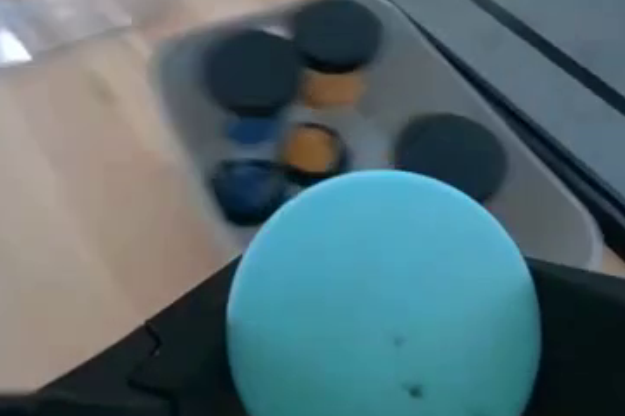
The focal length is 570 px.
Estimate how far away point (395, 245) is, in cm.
8.1
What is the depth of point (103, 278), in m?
0.286
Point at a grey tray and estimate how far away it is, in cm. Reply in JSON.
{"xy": [416, 87], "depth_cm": 31.1}
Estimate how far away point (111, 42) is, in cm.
38.9
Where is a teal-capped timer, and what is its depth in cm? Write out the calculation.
Location: (385, 323)
Endpoints: (227, 332), (539, 332)
Span in the image = 539 - 227 = 312 px
Physical span ~ 4.4 cm
Depth = focal length * physical span / span in the image = 570 * 4.4 / 312 = 8.0 cm
